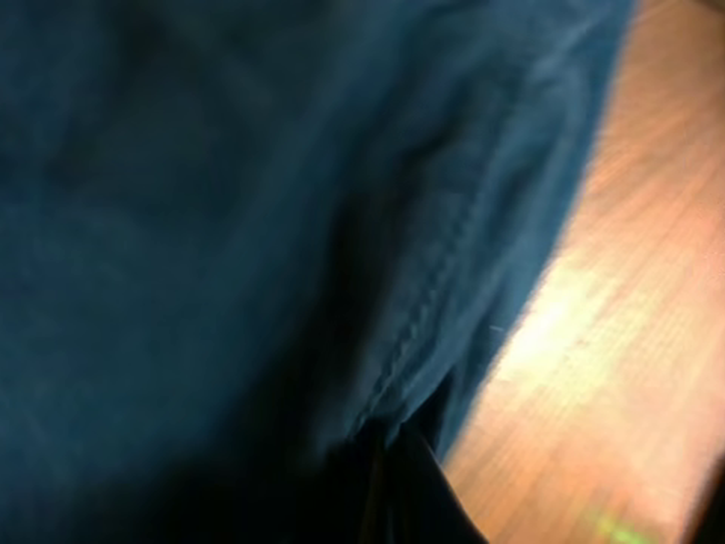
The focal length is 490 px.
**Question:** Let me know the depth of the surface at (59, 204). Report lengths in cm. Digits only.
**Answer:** 9.0

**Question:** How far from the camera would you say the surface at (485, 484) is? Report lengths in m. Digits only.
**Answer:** 0.164

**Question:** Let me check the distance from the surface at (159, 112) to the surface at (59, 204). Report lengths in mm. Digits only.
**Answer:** 25

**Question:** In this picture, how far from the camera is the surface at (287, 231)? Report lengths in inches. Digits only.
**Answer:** 4.5

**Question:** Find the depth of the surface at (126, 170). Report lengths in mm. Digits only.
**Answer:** 94

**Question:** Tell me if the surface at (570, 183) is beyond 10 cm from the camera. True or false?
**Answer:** True

